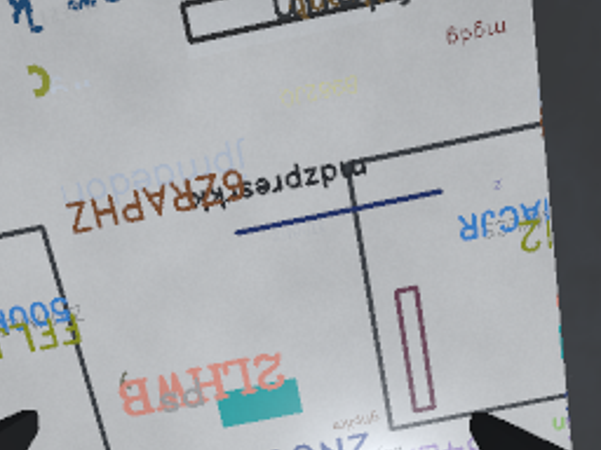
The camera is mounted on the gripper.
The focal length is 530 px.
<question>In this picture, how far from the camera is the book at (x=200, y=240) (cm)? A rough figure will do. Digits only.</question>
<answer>13</answer>
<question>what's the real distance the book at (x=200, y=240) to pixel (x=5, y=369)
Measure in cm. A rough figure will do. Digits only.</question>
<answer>6</answer>
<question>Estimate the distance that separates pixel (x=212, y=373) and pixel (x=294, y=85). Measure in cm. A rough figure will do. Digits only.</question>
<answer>7</answer>
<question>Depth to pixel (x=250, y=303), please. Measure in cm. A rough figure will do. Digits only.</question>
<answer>13</answer>
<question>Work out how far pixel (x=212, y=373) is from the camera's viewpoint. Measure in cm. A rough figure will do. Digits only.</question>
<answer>13</answer>
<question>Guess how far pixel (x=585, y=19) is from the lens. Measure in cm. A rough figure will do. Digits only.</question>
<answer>14</answer>
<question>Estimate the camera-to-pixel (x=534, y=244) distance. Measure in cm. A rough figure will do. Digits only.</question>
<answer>13</answer>
